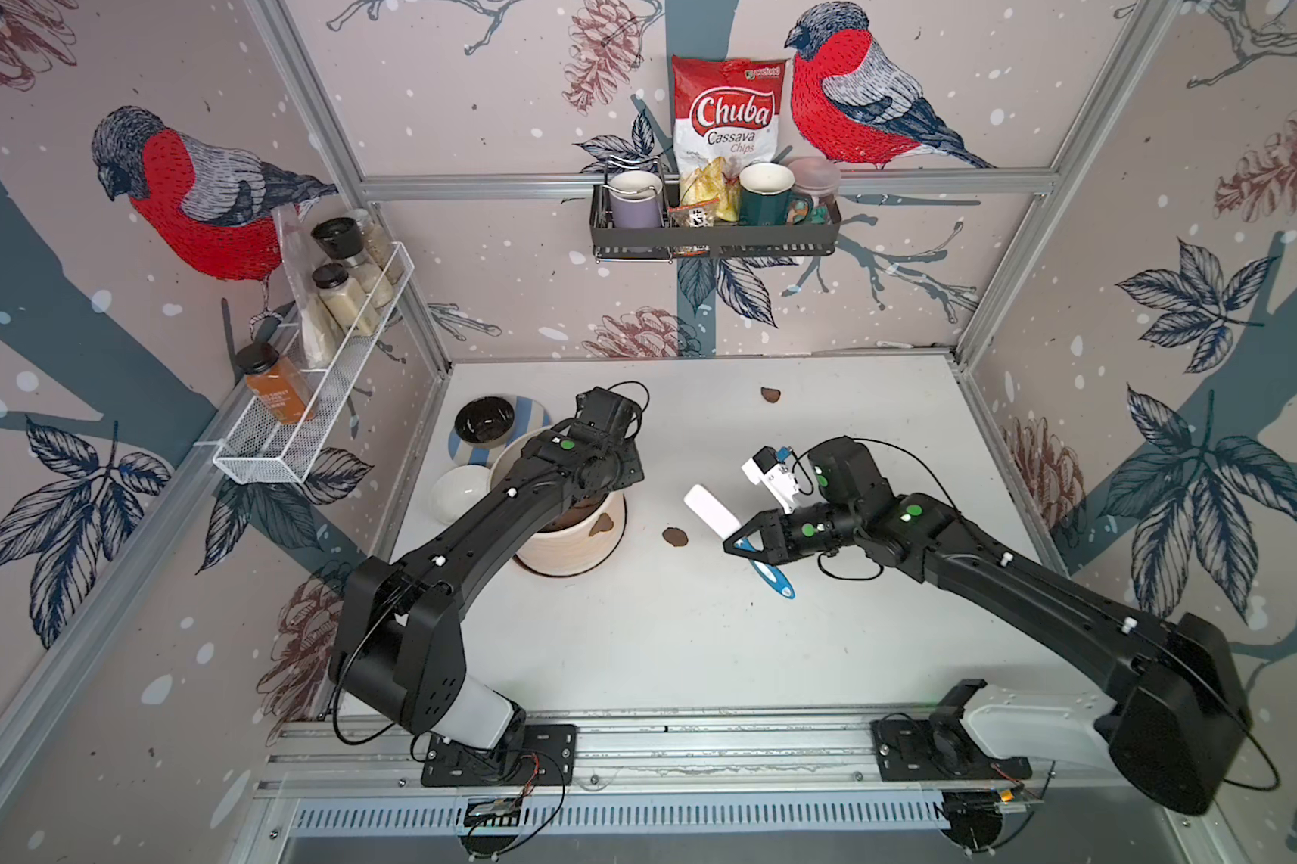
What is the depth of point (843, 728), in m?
0.78
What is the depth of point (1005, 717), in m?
0.58
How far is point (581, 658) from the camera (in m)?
0.82
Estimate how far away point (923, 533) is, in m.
0.56
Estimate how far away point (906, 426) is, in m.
1.12
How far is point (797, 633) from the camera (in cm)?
84.9
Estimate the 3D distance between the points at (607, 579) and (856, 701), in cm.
41.6
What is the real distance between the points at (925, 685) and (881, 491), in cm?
38.6
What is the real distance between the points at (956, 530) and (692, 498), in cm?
32.9
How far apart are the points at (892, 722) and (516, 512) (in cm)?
61.8
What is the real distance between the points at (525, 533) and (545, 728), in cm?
39.0
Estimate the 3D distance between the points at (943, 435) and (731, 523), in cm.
59.6
